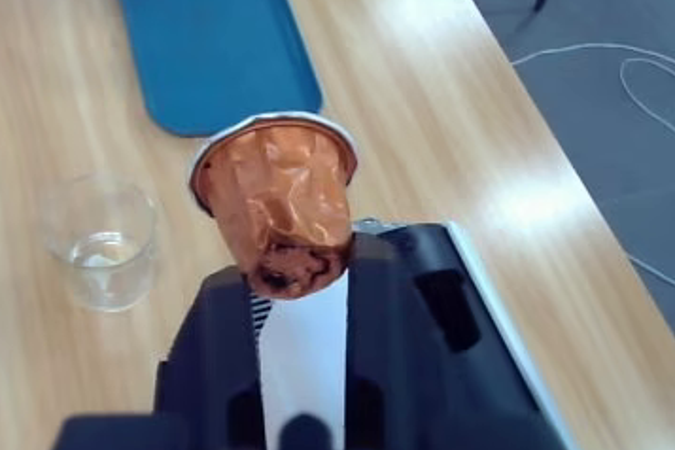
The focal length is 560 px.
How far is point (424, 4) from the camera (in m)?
0.659
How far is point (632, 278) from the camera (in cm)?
56.1
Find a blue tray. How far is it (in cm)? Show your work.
Pixel: (216, 40)
Edges: (133, 49), (290, 13)
Span in pixels = sqrt((290 - 133)**2 + (49 - 13)**2) = 161 px
Actual span ~ 16.8 cm
Distance from the camera = focal length * actual span / span in pixels = 560 * 16.8 / 161 = 58.4 cm
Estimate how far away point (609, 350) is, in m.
0.518
